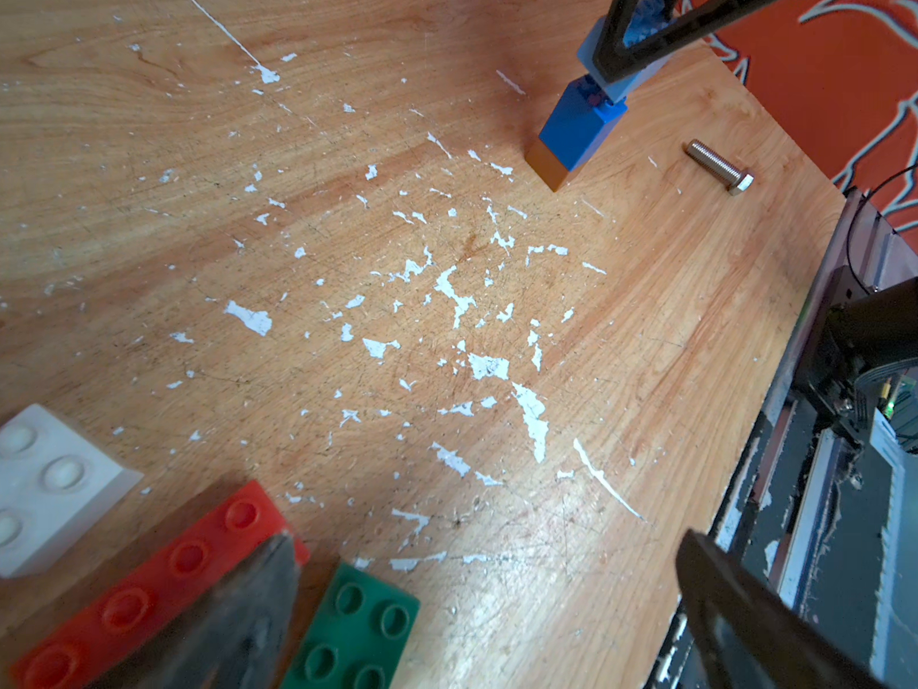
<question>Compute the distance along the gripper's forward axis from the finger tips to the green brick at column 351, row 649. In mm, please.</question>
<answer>7 millimetres</answer>
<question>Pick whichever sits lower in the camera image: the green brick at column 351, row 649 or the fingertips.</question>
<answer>the green brick at column 351, row 649</answer>
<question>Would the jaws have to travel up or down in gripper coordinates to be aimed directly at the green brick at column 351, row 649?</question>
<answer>down</answer>
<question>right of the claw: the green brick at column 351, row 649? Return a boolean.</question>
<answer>false</answer>
